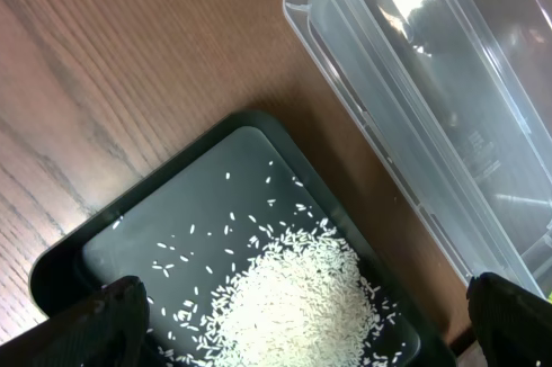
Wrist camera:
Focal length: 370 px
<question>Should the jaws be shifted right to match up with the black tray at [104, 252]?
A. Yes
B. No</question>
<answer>B</answer>
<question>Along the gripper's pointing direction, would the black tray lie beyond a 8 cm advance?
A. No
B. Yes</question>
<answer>B</answer>
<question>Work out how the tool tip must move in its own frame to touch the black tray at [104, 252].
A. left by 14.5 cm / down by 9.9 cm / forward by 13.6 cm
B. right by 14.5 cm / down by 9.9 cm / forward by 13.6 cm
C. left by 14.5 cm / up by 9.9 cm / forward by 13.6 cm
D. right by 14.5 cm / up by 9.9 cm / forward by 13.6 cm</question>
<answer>A</answer>
